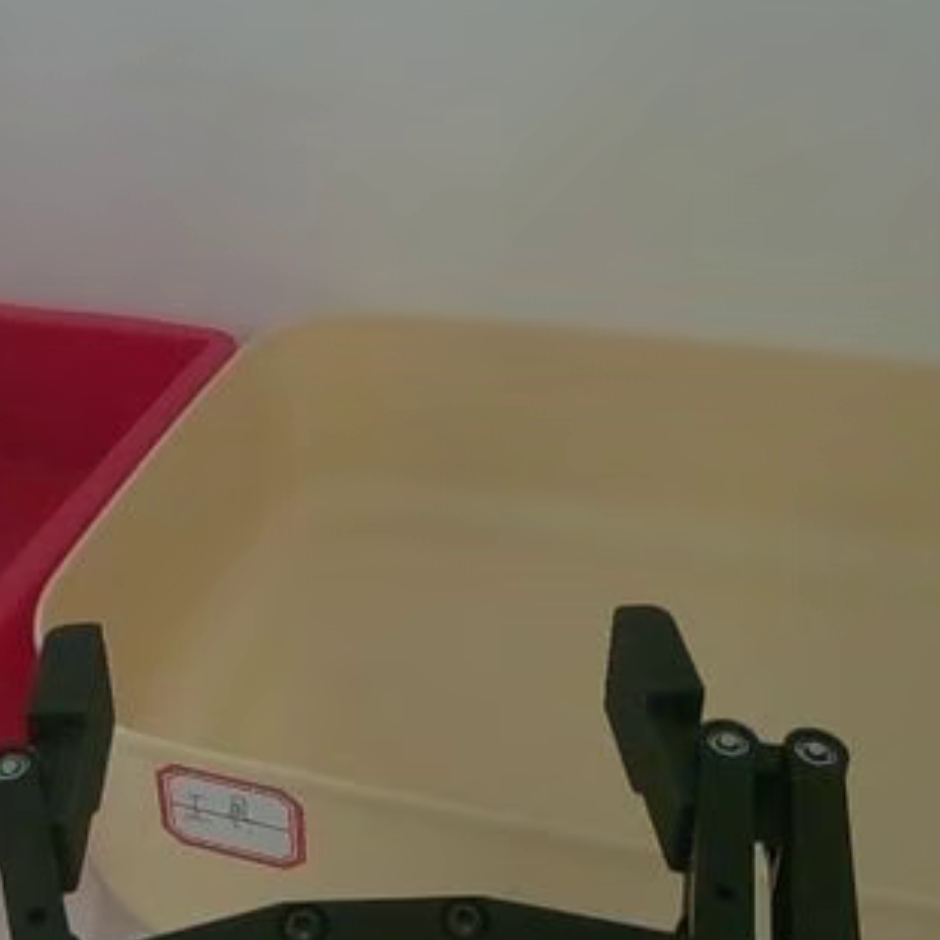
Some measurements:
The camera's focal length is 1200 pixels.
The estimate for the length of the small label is 30 mm.
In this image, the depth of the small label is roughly 232 mm.
